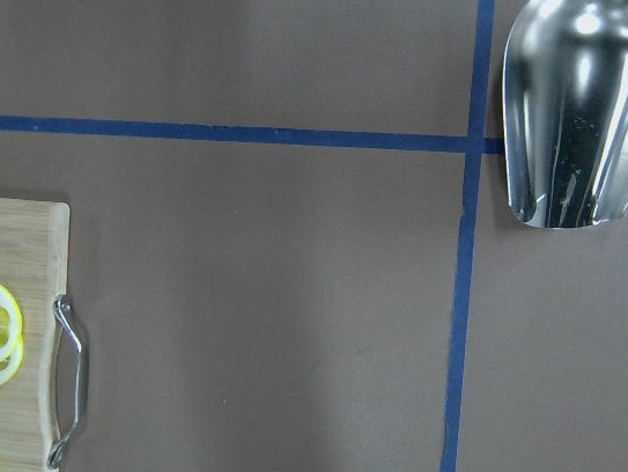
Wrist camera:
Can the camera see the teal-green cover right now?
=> No.
How far into the scene is the point at (348, 402), counting from the camera?
=> 35 centimeters.
Tell me the distance between the camera and the metal scoop near (589, 93).
=> 30 centimeters.
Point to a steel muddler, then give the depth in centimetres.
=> I'd need a view that shows the steel muddler, and this one doesn't.
